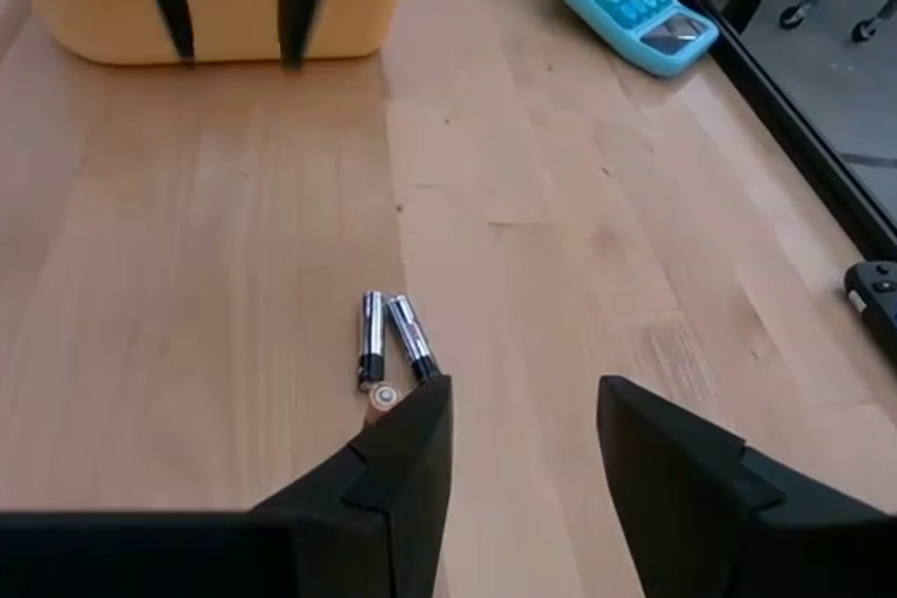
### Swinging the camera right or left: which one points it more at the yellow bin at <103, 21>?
left

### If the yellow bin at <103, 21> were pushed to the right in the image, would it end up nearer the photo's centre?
yes

